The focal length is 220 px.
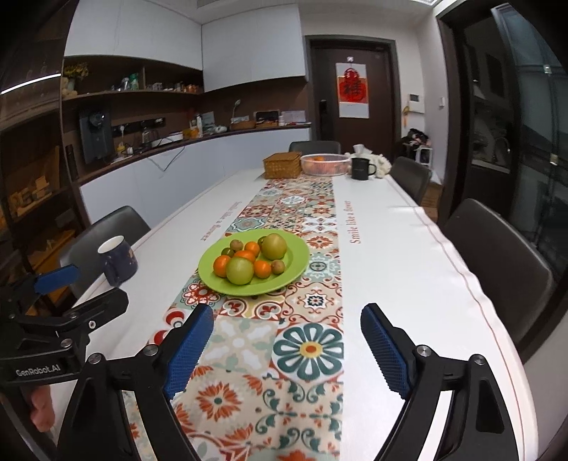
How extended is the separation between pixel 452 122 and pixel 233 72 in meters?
2.016

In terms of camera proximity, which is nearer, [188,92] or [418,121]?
[188,92]

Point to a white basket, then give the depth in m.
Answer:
(323, 164), 0.971 m

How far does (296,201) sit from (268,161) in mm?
368

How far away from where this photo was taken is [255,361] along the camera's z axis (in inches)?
9.77

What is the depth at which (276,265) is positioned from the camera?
382 mm

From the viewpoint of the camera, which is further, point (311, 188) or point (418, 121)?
point (418, 121)

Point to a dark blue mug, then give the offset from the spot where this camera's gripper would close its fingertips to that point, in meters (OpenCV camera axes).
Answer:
(117, 261), offset (-0.373, 0.000, 0.242)

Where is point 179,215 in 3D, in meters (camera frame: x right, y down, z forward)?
(-0.388, -0.104, 0.718)

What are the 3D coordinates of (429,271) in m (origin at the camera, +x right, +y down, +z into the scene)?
(0.278, 0.054, 0.362)

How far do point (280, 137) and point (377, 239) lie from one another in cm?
175.0

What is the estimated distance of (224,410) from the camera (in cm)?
18.7

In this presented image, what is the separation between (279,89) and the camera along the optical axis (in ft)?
6.082

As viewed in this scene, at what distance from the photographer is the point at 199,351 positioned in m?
0.093

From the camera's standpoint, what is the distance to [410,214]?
1.934 feet

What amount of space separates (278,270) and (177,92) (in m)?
2.039

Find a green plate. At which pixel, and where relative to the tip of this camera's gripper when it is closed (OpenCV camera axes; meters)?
(295, 264), offset (0.013, 0.001, 0.269)

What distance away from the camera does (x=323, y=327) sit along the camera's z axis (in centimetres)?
28.9

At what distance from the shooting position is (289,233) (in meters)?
0.485

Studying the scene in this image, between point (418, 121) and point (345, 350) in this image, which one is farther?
point (418, 121)
